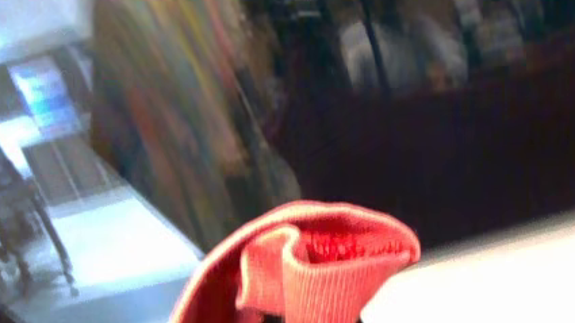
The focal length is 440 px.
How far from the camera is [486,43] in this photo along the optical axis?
14.02 inches

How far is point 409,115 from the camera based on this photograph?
14.88 inches

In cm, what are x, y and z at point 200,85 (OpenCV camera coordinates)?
(-7.2, -6.3, 37.1)

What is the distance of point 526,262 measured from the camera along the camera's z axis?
0.396 m

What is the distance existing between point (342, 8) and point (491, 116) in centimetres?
16.2

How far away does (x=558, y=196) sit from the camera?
1.321ft

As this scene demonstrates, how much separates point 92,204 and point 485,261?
37.0cm

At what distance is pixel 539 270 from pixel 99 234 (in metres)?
0.407

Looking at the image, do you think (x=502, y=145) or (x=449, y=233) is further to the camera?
(x=449, y=233)

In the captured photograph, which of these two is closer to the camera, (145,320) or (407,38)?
(407,38)

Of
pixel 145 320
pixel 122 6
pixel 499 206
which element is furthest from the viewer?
pixel 145 320

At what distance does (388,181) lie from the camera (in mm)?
399

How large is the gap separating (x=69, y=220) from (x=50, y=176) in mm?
45

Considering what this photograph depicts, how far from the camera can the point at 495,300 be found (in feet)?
1.280

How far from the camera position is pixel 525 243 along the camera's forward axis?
1.348ft

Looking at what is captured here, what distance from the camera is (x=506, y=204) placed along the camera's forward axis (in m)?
0.406

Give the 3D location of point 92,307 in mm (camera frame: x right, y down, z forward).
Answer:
(-193, 145, 448)

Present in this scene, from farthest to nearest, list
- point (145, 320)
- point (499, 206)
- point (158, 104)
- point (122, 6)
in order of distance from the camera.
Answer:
point (145, 320) > point (499, 206) > point (158, 104) > point (122, 6)

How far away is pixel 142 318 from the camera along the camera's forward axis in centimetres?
45.2

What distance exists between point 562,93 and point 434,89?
0.376 feet

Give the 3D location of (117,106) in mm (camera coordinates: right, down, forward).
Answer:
(-143, -47, 378)

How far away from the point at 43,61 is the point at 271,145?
19.7 cm
